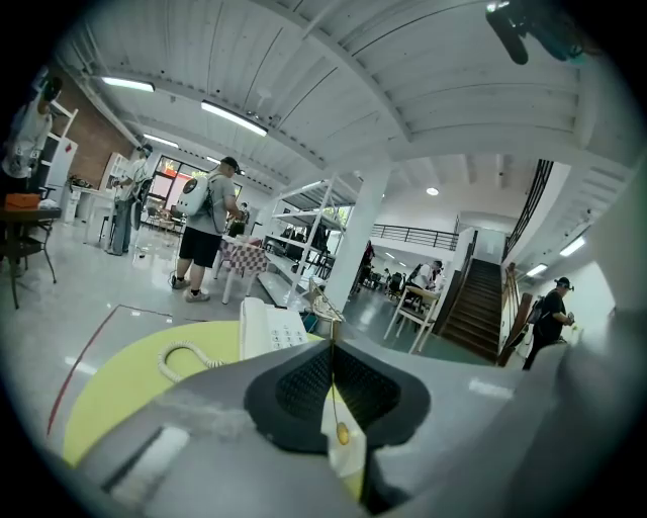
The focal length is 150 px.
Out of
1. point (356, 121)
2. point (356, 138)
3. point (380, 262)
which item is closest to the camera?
point (356, 121)

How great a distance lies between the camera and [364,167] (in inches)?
83.09

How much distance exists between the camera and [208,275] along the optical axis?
2.191m

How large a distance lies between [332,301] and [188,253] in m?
1.747

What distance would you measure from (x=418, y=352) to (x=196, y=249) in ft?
8.850

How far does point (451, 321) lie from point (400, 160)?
3.097 metres

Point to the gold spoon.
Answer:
[343,434]

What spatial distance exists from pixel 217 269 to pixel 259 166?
3.036 meters

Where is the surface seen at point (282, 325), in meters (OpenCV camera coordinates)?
(-0.108, 0.155, 0.348)

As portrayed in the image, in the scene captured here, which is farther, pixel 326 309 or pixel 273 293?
pixel 273 293

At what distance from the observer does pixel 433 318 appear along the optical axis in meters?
2.389

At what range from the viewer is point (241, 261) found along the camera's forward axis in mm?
1649

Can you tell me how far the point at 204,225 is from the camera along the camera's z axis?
1280 mm

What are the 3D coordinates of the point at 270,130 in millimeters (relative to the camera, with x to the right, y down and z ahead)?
(-989, -2308, 2090)

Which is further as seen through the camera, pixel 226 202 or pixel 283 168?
pixel 283 168

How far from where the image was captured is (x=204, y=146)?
2668 mm

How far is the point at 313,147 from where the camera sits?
2424 millimetres

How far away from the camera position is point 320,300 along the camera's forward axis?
1.537 metres
